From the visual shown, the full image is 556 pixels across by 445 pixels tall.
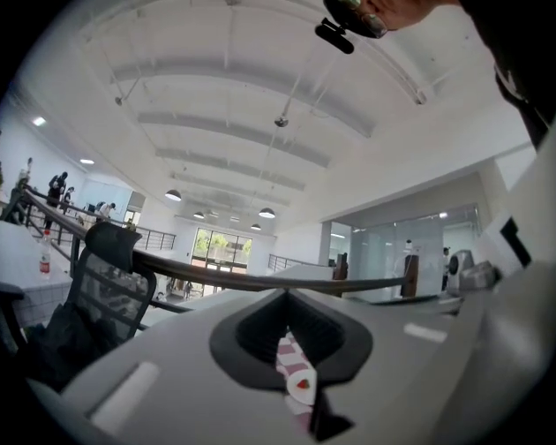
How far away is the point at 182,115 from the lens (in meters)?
2.348

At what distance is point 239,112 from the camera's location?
2354 millimetres

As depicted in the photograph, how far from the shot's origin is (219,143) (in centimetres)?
324.1

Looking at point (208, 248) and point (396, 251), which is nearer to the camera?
point (396, 251)

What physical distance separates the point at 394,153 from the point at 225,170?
14.617 ft

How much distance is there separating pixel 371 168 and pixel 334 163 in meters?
1.322

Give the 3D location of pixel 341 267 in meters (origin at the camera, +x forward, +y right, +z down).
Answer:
(2.399, 1.261, 0.902)

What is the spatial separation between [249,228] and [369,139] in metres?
5.297

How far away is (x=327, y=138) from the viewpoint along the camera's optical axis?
2625 millimetres

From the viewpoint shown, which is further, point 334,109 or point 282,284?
point 334,109

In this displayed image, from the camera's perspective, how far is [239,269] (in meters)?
5.469

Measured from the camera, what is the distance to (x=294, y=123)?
243.7cm

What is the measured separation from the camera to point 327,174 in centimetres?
343.5

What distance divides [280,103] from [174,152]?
377.4 centimetres

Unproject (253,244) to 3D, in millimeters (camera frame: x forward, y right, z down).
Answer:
(5706, -1057, 942)

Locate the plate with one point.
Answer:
[302,385]

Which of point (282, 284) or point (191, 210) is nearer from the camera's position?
point (282, 284)

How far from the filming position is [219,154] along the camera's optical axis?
144.38 inches
